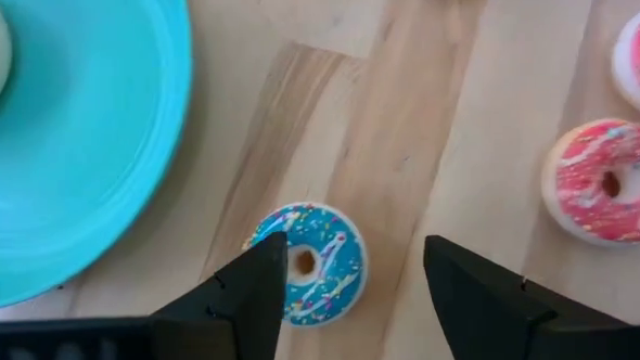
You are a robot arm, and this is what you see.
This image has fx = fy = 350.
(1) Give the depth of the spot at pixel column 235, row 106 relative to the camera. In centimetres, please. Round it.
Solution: 16 centimetres.
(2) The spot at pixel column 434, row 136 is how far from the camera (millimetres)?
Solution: I'd estimate 152 millimetres.
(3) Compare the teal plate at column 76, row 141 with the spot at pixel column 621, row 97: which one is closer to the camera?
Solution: The spot at pixel column 621, row 97 sits closer.
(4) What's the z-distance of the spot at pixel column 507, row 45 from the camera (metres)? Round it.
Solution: The spot at pixel column 507, row 45 sits about 0.15 metres away.
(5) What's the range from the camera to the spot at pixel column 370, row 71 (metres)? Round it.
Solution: Depth: 0.16 metres.
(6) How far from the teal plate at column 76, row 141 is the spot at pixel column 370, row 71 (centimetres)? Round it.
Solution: That's roughly 14 centimetres.
